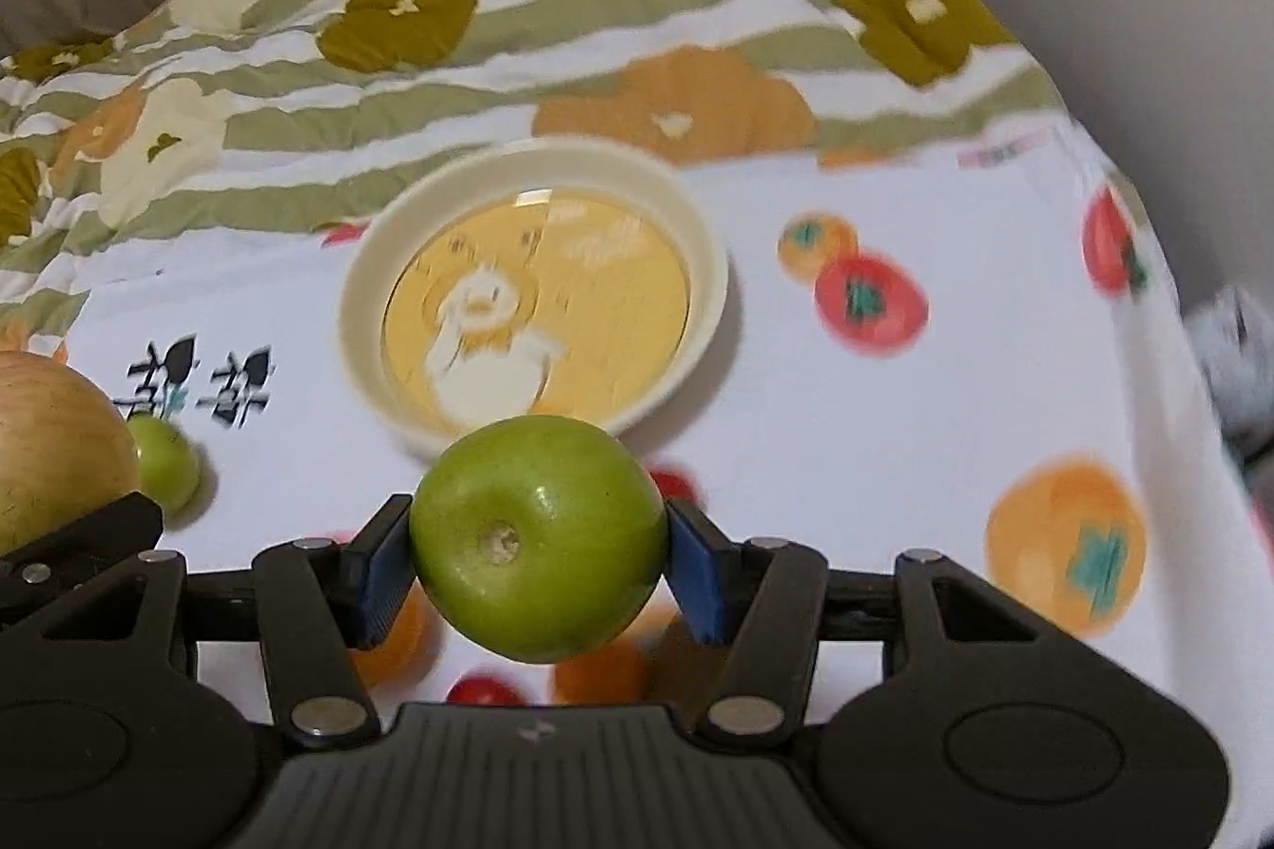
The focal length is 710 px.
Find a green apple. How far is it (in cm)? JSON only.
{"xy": [538, 538], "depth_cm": 11.4}
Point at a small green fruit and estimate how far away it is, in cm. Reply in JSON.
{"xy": [167, 462], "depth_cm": 32.9}
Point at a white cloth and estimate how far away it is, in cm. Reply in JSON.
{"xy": [904, 424], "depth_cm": 29.3}
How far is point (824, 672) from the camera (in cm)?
23.7
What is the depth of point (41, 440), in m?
0.14
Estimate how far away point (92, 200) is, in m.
0.90
